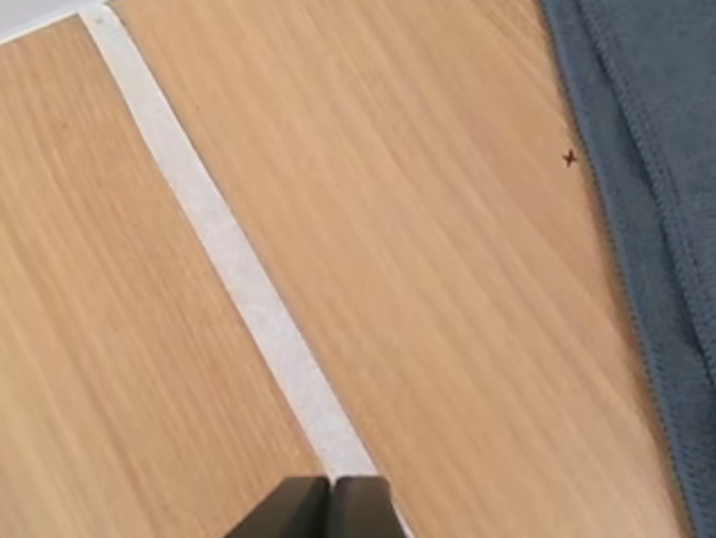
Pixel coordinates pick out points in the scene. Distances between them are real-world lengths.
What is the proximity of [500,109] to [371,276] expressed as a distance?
0.068 metres

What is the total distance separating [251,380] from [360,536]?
144mm

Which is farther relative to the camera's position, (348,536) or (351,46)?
(351,46)

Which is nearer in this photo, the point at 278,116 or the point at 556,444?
the point at 556,444

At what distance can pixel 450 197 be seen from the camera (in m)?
0.260

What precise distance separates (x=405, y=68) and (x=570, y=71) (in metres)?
0.051

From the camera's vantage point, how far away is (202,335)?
0.247m

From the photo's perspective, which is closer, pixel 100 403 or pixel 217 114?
pixel 100 403

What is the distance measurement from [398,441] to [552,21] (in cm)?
14.2

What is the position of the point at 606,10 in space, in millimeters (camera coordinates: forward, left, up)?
(281, -81, 84)

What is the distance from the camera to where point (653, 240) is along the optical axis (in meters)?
0.255

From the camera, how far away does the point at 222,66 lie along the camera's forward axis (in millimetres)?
275

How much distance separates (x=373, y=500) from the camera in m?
0.114

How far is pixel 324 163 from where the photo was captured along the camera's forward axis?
0.867 feet

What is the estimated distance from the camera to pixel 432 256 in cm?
25.4

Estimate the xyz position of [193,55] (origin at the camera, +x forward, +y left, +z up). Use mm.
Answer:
(276, 50, 66)

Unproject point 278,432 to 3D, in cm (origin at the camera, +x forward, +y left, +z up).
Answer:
(23.8, 2.1, -4.4)

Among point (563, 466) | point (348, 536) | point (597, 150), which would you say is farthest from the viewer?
point (597, 150)

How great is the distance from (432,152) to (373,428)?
0.084m

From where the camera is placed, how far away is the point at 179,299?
250 millimetres

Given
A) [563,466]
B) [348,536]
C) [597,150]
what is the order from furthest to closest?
[597,150]
[563,466]
[348,536]

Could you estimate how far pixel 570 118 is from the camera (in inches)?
10.59

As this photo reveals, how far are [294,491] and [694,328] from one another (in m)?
0.166
